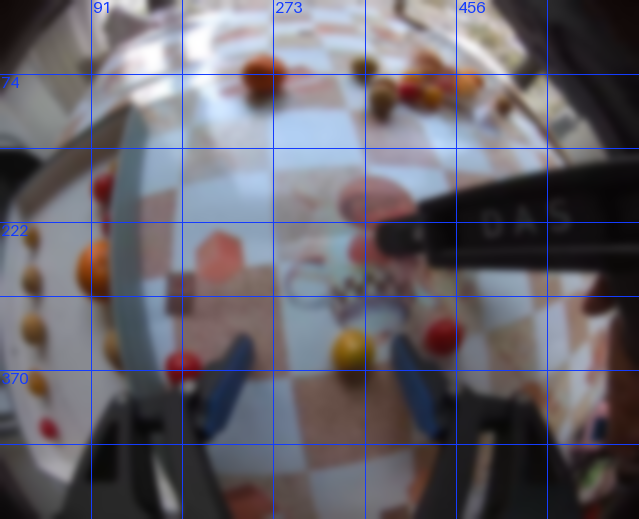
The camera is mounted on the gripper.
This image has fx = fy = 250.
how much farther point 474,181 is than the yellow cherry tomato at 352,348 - 53 mm
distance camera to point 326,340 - 129 mm
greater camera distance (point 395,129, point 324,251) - Point 395,129
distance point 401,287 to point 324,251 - 50 mm
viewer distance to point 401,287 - 140 mm
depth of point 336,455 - 113 mm
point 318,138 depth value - 160 mm
